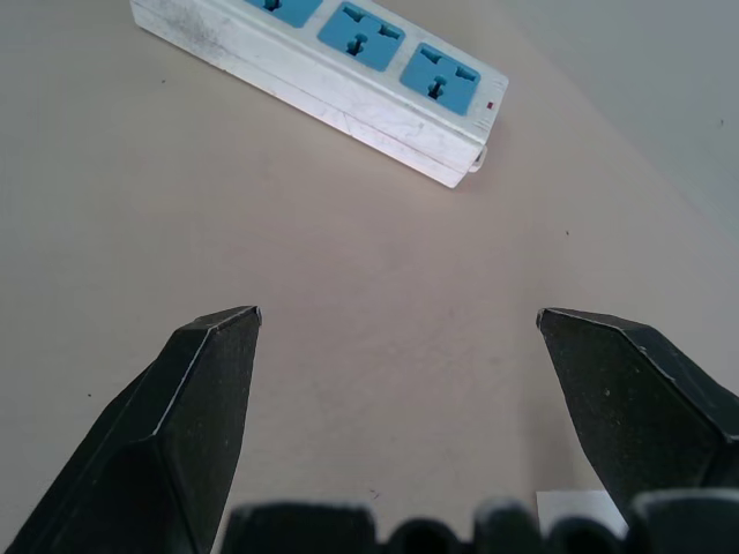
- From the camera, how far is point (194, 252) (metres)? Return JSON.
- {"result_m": 0.189}
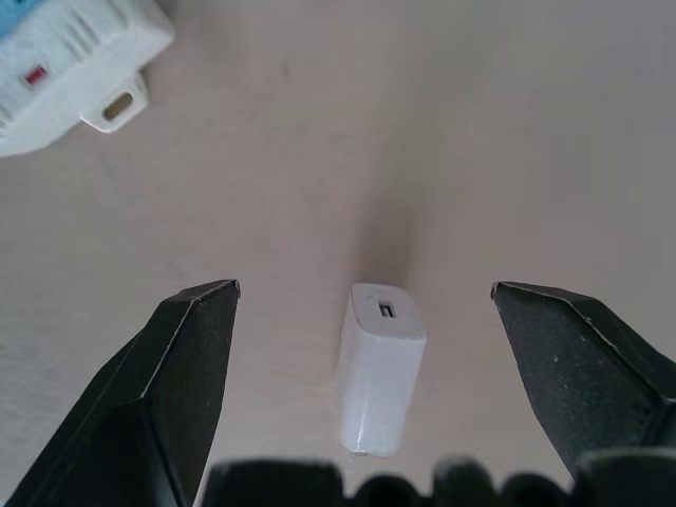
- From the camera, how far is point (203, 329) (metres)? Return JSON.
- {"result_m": 0.079}
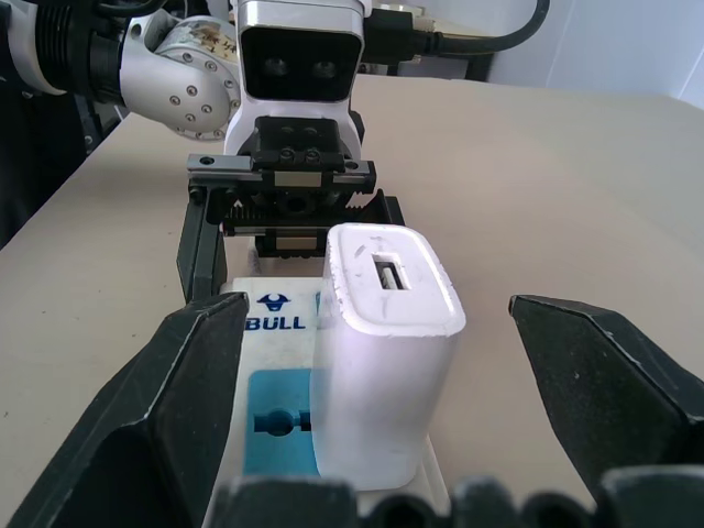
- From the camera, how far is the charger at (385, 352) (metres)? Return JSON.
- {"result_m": 0.084}
